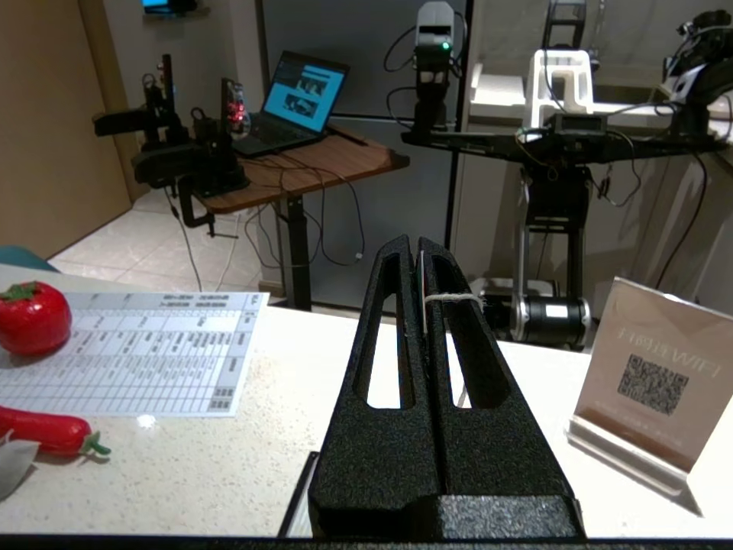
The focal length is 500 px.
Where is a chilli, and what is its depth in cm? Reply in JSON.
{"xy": [30, 428], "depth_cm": 41.6}
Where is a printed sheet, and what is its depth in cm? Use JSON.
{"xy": [134, 358], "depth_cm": 53.0}
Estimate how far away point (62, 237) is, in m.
2.299
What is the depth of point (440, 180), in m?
1.773
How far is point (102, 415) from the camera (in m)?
0.464
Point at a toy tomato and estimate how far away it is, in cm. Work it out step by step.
Location: (27, 316)
Opposite edges: (13, 284), (48, 355)
Span in pixels = sqrt((48 - 13)^2 + (355 - 284)^2) = 79 px
Real span ≈ 8.4 cm
Depth = focal length * real span / span in pixels = 500 * 8.4 / 79 = 53.2 cm
